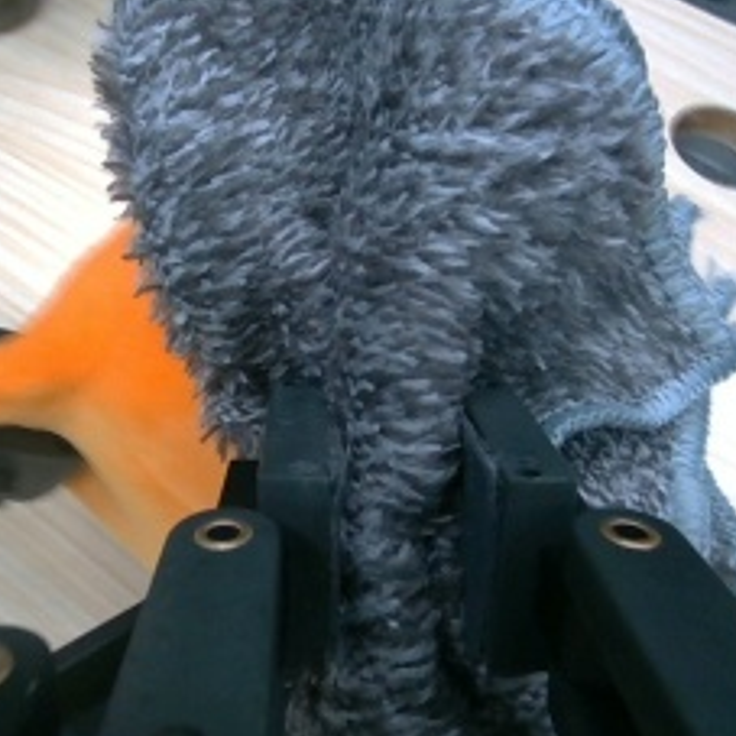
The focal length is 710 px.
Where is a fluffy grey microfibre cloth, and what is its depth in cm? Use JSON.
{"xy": [400, 196], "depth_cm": 8.5}
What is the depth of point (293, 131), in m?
0.088
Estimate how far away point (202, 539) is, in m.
0.069
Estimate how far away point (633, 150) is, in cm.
8.5
